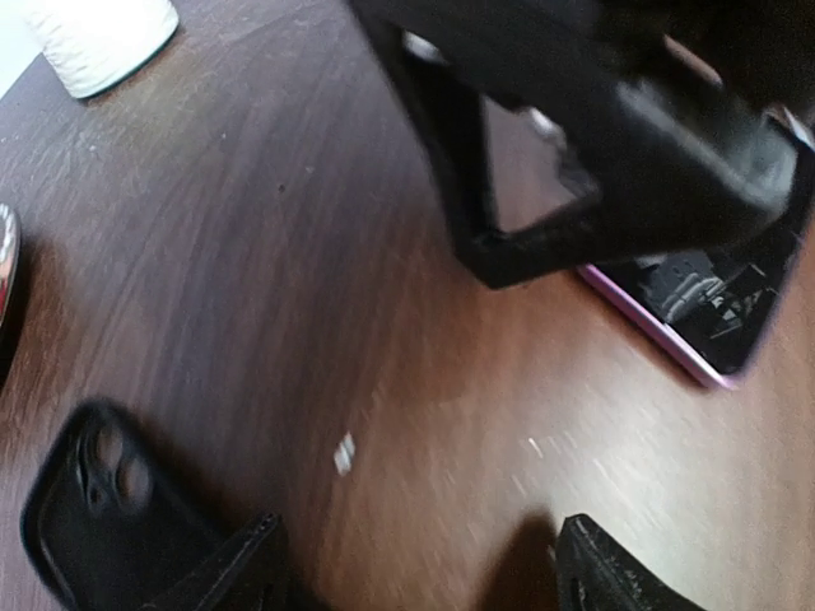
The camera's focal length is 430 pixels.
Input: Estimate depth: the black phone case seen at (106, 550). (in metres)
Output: Approximately 0.103 metres
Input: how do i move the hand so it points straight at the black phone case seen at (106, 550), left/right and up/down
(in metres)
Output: 0.106 metres left, 0.027 metres down
